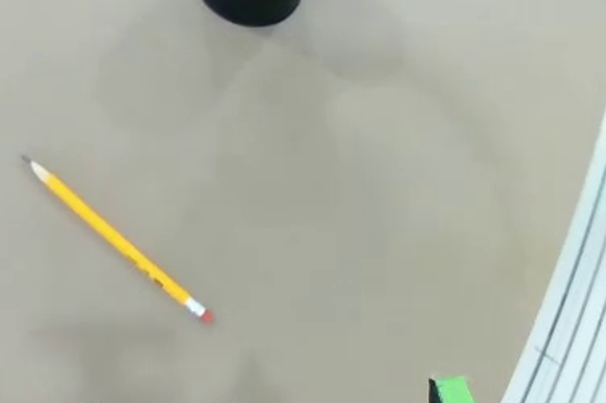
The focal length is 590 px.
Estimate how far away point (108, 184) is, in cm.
37.0
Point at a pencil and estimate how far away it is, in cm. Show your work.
Pixel: (52, 182)
Edges: (23, 157), (210, 321)
Size in the image = √((210 - 23)² + (321 - 157)²) = 249 px
True size ≈ 16.3 cm
Depth = focal length × true size / size in the image = 590 × 16.3 / 249 = 38.6 cm
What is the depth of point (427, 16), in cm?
45.0
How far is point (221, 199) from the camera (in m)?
0.383
